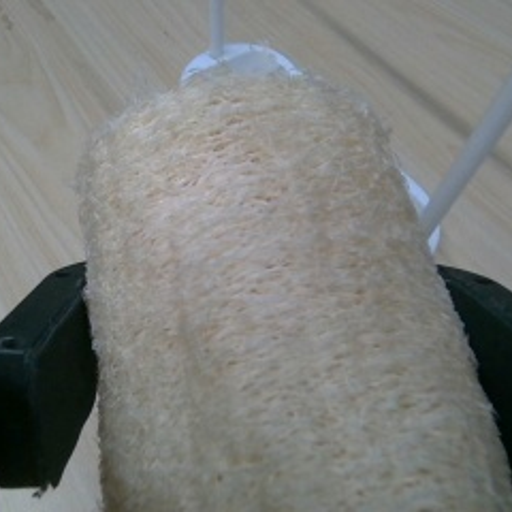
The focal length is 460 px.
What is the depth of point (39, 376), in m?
0.067
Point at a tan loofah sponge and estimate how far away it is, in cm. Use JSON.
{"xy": [269, 297], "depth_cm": 6.1}
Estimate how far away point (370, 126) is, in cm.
7.9
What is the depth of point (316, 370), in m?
0.058
